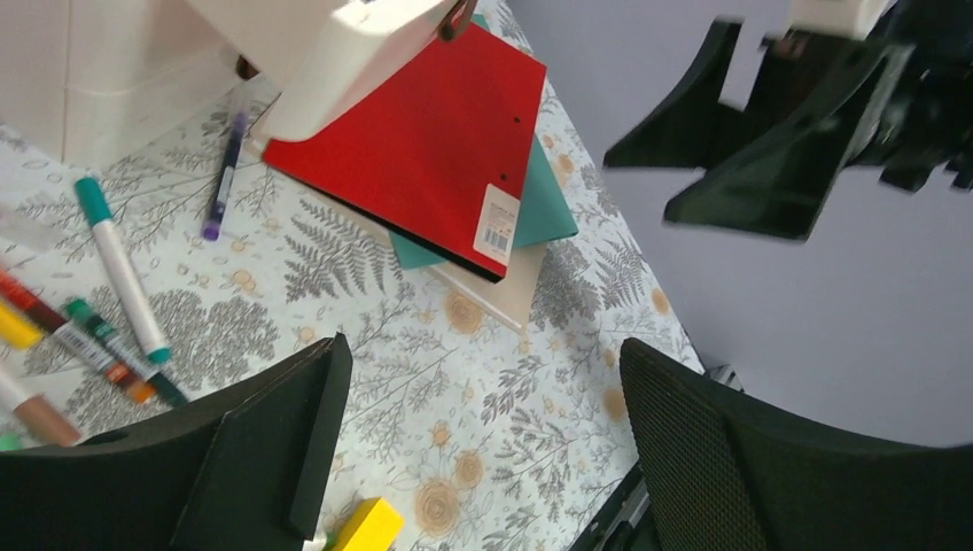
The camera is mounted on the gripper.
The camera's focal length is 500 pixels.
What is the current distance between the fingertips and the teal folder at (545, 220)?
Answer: 42.3cm
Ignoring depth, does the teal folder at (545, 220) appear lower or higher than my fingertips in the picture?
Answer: higher
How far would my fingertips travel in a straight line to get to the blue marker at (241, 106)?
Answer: 35.5cm
